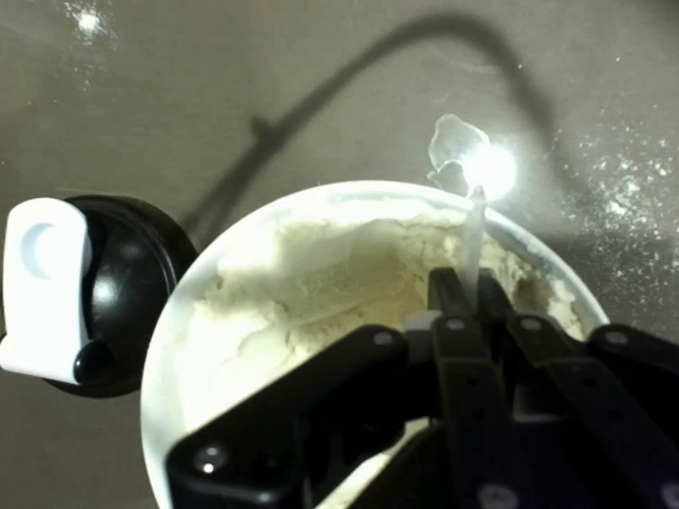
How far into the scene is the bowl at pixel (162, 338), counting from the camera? It's about 17.9 centimeters away.
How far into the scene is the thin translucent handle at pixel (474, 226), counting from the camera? It's about 16.0 centimeters away.
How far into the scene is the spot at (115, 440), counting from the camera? It's about 26.9 centimeters away.
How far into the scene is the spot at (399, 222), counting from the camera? It's about 16.6 centimeters away.
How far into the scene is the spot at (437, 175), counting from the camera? It's about 22.6 centimeters away.
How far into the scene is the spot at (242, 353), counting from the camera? It's about 18.1 centimeters away.
